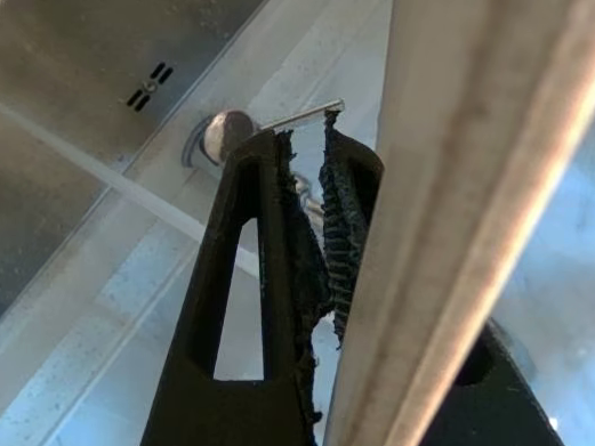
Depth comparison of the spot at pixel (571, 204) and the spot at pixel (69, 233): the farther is the spot at pixel (571, 204).
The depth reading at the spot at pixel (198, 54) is 63.5 cm.
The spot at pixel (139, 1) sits 63.9 cm from the camera.
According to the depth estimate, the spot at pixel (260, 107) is 73.7 cm from the camera.
